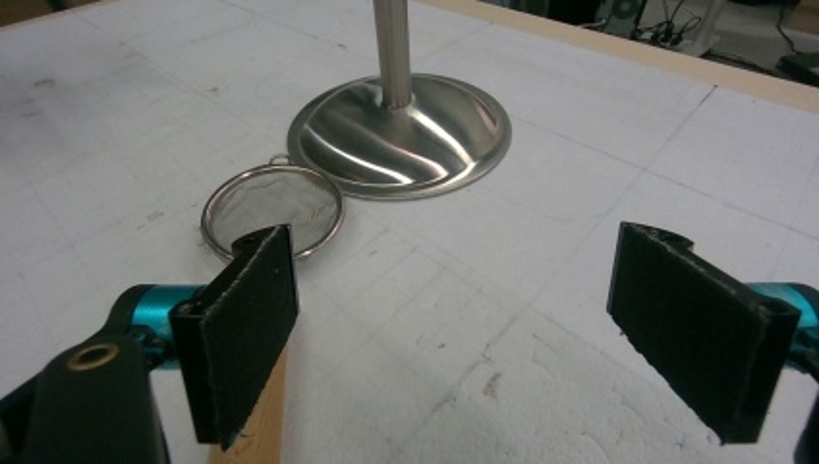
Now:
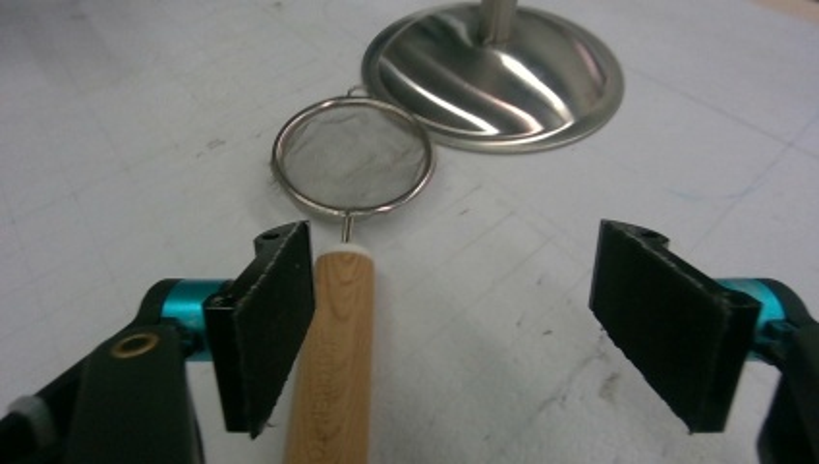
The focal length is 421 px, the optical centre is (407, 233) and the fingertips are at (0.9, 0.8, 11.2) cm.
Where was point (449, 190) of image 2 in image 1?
[360, 235]
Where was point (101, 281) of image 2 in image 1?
[44, 347]
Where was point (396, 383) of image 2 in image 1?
[311, 404]
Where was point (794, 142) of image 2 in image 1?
[647, 167]
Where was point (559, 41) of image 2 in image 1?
[459, 98]
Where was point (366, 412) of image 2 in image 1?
[279, 429]
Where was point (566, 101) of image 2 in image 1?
[467, 148]
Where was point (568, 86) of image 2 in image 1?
[468, 135]
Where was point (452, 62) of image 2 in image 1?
[368, 125]
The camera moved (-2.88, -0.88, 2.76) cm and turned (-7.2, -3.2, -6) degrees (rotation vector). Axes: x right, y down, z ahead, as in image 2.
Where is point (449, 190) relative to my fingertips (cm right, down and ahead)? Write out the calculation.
Same point in image 1: (360, 235)
Lens distortion: small
Corrected for the turn = (360, 235) rotated by (7.2, 3.2, 6) degrees = (386, 178)
Disparity in x = 386 − 449 = -63 px
Pixels from centre = 386 − 407 = -21 px
Depth = (focal length × move right − pixels from centre × move ahead) ÷ disparity = (421 × (-2.88) − (-21) × 2.76) ÷ (-63) = (-1212.48 − (-57.96)) ÷ (-63) = -1154.52 ÷ (-63) = 18.3 cm
Right of the camera = (x − centre x) × depth ÷ focal length = (449 − 407) × 18.3 ÷ 421 = 1.8 cm
Down from the camera = (y − centre y) × depth ÷ focal length = (190 − 233) × 18.3 ÷ 421 = -1.9 cm
Offset = (right, down, depth) − fingertips = (1.8, -1.9, 18.3) − (0.9, 0.8, 11.2) = (0.9, -2.7, 7.1) cm
Would closing now pinch that exact spot? no
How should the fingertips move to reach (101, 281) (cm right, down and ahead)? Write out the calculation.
Same point in image 1: (44, 347)
Lens distortion: small
Corrected for the turn = (44, 347) rotated by (7.2, 3.2, 6) degrees = (83, 254)
Disparity in y = 254 − 281 = -27 px
Pixels from centre = 254 − 233 = 21 px
Depth = (focal length × move down − pixels from centre × move ahead) ÷ disparity = (421 × (-0.88) − 21 × 2.76) ÷ (-27) = (-370.48 − 57.96) ÷ (-27) = -428.44 ÷ (-27) = 15.9 cm
Right of the camera = (x − centre x) × depth ÷ focal length = (101 − 407) × 15.9 ÷ 421 = -11.6 cm
Down from the camera = (y − centre y) × depth ÷ focal length = (281 − 233) × 15.9 ÷ 421 = 1.8 cm
Offset = (right, down, depth) − fingertips = (-11.6, 1.8, 15.9) − (0.9, 0.8, 11.2) = (-12.5, 1.0, 4.7) cm
Would closing now pinch that exact spot? no
